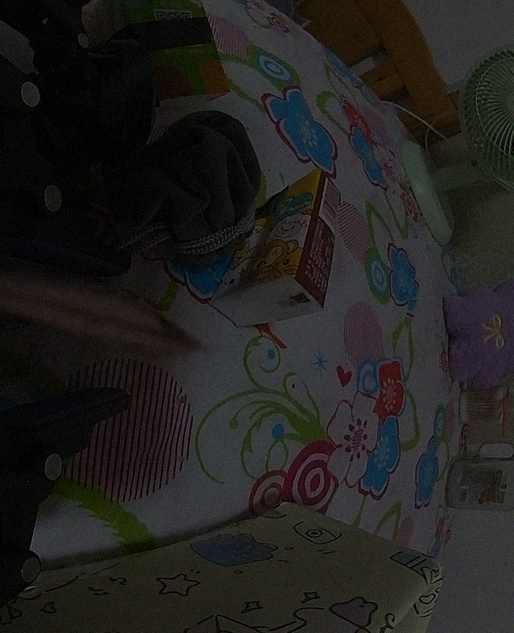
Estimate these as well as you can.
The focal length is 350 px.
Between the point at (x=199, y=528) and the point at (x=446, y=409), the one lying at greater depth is the point at (x=446, y=409).
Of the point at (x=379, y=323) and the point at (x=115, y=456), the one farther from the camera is the point at (x=379, y=323).
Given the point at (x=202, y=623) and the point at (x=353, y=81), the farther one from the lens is the point at (x=353, y=81).
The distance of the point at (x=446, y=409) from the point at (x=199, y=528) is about 384 mm.
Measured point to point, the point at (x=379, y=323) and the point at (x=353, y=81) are 346 mm apart.
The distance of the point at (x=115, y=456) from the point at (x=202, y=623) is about 73 mm.
